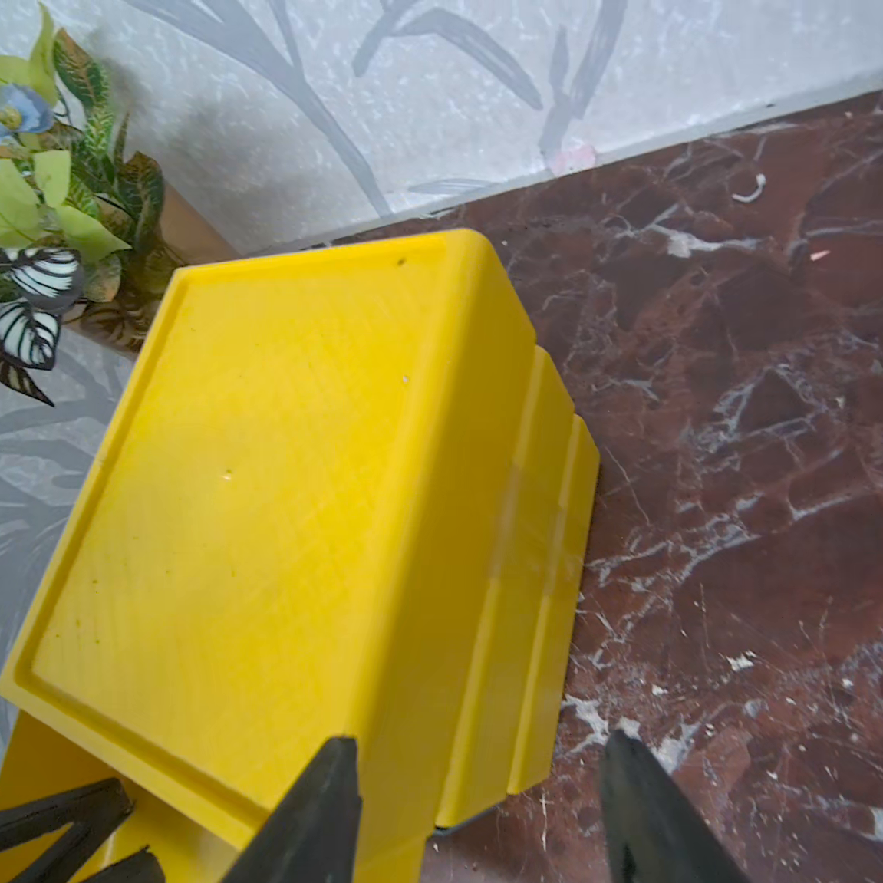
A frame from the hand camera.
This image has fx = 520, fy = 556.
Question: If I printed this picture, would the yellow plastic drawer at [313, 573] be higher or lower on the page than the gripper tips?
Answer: higher

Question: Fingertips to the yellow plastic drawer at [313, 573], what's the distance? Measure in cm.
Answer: 10

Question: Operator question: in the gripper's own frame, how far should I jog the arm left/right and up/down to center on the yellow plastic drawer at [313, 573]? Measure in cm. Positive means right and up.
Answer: (-6, -2)

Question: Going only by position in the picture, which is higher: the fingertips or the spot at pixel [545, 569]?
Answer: the spot at pixel [545, 569]

